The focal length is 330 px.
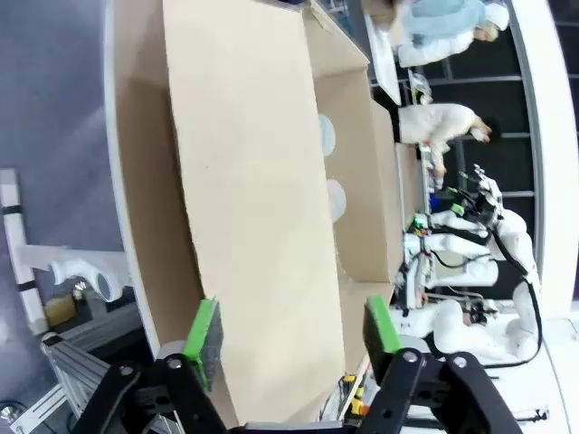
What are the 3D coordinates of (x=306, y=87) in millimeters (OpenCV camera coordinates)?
(14, -111, 254)

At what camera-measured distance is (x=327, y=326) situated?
28.1 cm

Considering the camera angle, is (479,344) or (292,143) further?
(479,344)

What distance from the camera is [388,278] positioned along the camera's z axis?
0.52m

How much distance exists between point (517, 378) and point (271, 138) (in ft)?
8.45

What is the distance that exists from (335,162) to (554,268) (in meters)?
4.95

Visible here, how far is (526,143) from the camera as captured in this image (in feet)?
11.95

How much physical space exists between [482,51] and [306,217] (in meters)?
5.00

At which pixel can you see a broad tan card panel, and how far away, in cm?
[253,181], 21.5 cm

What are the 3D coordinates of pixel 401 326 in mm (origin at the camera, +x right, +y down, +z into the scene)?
(420, 393, 1139)

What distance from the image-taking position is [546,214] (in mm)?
3566

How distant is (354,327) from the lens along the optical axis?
42.2cm

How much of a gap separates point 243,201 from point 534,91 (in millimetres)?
4869

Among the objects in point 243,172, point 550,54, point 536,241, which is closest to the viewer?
point 243,172

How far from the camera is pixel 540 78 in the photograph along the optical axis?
3.18 metres

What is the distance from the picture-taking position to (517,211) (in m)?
3.96

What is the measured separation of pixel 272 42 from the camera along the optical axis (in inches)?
8.81

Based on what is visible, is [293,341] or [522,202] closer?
[293,341]
